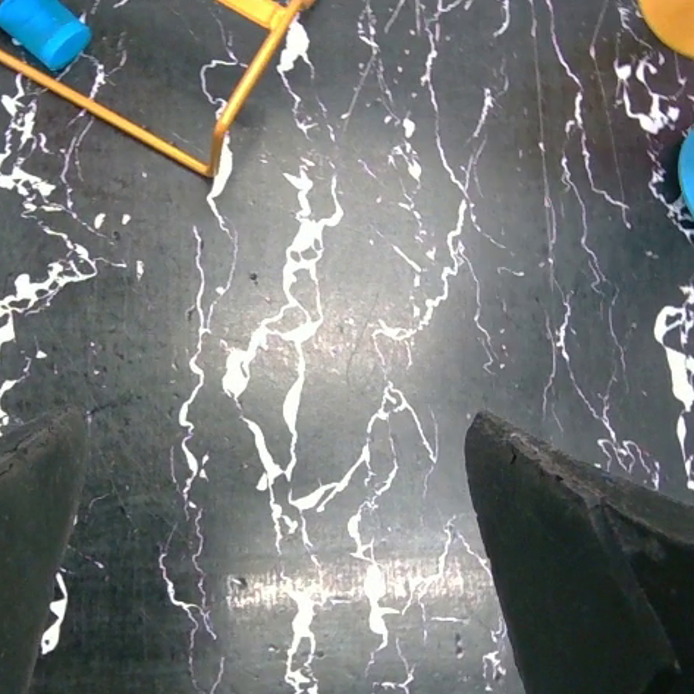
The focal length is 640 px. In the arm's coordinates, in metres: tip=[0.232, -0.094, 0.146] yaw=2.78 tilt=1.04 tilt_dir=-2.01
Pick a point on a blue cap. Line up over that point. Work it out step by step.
Blue cap: pixel (33, 31)
Where the gripper would land: (236, 436)
Offset right in the picture ≈ -0.094 m
Offset up in the picture ≈ 0.175 m
Picture right, in the arm's axes = (cos(yaw), sin(yaw)) = (cos(2.78), sin(2.78)) = (-0.935, 0.354)
Picture up, in the arm's axes = (-sin(yaw), cos(yaw)) = (-0.354, -0.935)
Move = offset right * picture right + offset up * picture up = -0.094 * (-0.935, 0.354) + 0.175 * (-0.354, -0.935) = (0.026, -0.197) m
New position = tip + move = (0.232, -0.094) + (0.026, -0.197) = (0.258, -0.291) m
Distance to move = sqrt(0.026^2 + (-0.197)^2) = 0.199 m
Lined up already (within 0.02 m)? 0.199 >= 0.02, so no
